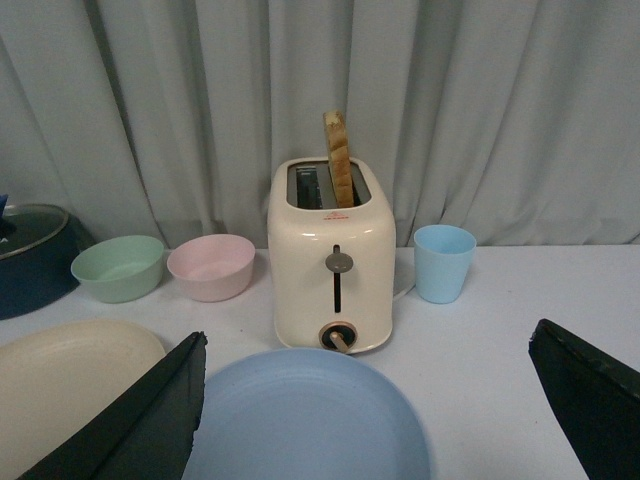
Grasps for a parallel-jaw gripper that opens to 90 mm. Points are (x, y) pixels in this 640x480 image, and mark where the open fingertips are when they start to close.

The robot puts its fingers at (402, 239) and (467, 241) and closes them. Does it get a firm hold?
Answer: No

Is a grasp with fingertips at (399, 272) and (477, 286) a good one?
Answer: No

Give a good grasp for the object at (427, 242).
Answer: [[406, 251], [478, 262]]

